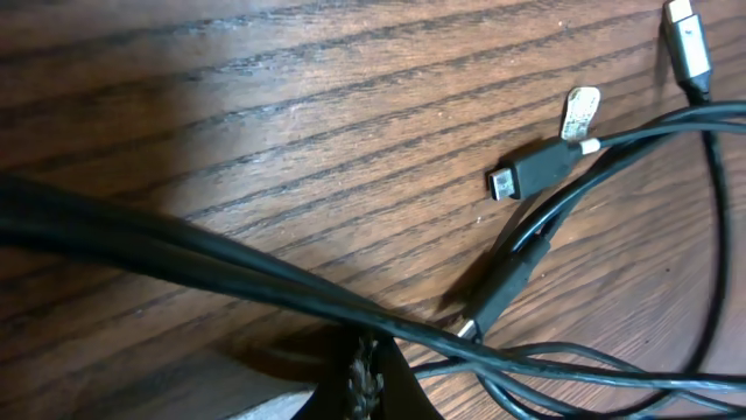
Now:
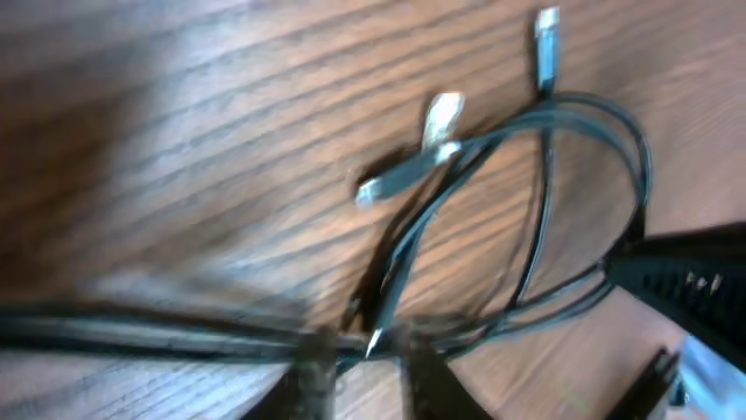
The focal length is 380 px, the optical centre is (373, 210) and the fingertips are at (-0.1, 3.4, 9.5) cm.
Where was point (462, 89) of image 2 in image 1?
[600, 87]
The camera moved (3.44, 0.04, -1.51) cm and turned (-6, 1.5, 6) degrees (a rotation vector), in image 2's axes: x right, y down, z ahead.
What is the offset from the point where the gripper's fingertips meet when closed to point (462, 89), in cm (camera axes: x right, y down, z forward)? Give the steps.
Match in image 1: (600, 87)
Lens distortion: small
Without the rotation = (600, 87) rotated by (6, -1.5, -6) degrees = (580, 20)
Disparity in x = 580 - 462 = 118 px
Pixels from centre = 580 - 373 = 207 px
Depth = (focal length · move right - pixels from centre · move ahead) / disparity = (380 · 3.44 - 207 · (-1.51)) / 118 = (1307.2 - (-312.57)) / 118 = 1619.77 / 118 = 13.7 cm
Right of the camera = (x - centre x) · depth / focal length = (462 - 373) · 13.7 / 380 = 3.2 cm
Down from the camera = (y - centre y) · depth / focal length = (89 - 210) · 13.7 / 380 = -4.4 cm
From the fingertips = (right, down, depth) - fingertips = (3.2, -4.4, 13.7) - (-0.1, 3.4, 9.5) = (3.3, -7.8, 4.2) cm
Between the fingers? no
